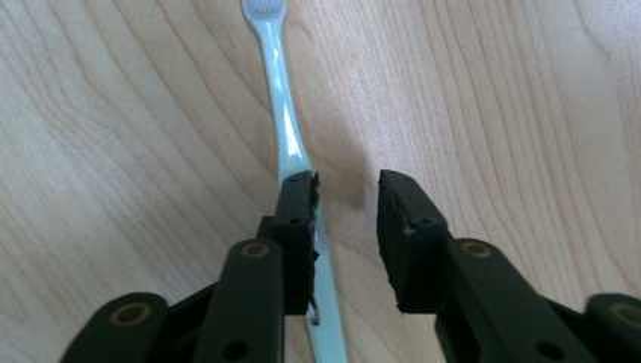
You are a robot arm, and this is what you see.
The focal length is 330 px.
Question: I want to know how far the toothbrush at (284, 129) is from the camera.
Answer: 11 cm

Question: I want to know how far point (215, 229) is from the camera.
Answer: 11 cm

Question: Tell me how far into the scene point (253, 88) sits, measured from the camera.
Answer: 10 cm

Question: Depth to point (37, 304), please.
Answer: 11 cm

Question: How far off is point (221, 89) from whoever took this picture?
Answer: 10 cm

Question: i need the depth for point (180, 268)
Answer: 12 cm

Question: Find the real distance, not the image one, between the toothbrush at (284, 129) and point (221, 89).
Answer: 2 cm

